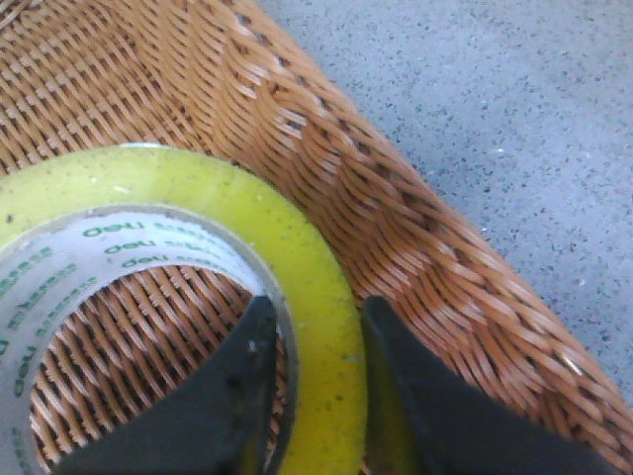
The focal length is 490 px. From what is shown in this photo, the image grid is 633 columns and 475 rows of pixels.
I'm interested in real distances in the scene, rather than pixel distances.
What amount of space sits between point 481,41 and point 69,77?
0.636ft

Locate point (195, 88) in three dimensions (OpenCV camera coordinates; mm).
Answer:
(-50, -53, 202)

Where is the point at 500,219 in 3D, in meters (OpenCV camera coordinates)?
(0.078, 0.001, 0.209)

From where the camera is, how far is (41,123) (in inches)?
8.64

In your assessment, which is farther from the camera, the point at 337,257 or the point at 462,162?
the point at 462,162

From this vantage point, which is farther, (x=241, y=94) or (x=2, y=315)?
(x=241, y=94)

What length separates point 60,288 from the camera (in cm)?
13.6

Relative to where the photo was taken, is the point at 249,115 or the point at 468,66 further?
the point at 468,66

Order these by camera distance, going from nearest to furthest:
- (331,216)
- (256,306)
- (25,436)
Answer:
(256,306) → (25,436) → (331,216)

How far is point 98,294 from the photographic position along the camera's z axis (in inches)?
7.65

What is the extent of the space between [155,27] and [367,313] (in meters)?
0.17

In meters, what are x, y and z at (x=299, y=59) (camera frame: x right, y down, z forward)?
(-0.006, -0.051, 0.159)

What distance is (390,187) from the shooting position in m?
0.14

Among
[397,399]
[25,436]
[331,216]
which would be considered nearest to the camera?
[397,399]

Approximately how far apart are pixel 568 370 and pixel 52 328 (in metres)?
0.14

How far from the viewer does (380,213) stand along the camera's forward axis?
0.15 m

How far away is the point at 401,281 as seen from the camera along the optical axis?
0.520 feet

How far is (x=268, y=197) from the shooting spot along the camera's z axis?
0.11 meters

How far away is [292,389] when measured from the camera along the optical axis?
10.0cm

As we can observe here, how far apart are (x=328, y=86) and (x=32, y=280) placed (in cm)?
10.0

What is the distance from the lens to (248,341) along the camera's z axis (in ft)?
0.29

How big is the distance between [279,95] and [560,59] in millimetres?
147

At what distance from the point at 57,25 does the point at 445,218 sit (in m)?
0.21
